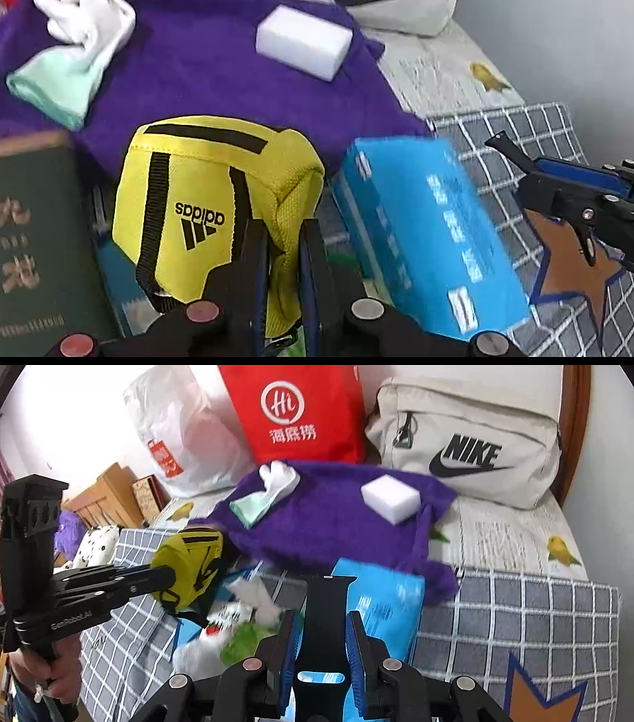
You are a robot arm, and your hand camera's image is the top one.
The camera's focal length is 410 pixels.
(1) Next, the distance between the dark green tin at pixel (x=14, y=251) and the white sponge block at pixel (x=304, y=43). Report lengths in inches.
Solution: 11.5 in.
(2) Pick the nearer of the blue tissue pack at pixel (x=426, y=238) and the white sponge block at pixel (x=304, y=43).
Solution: The blue tissue pack.
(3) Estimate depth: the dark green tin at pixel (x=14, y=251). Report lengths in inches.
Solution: 6.0 in.
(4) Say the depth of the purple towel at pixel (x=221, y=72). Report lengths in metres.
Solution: 0.358 m.
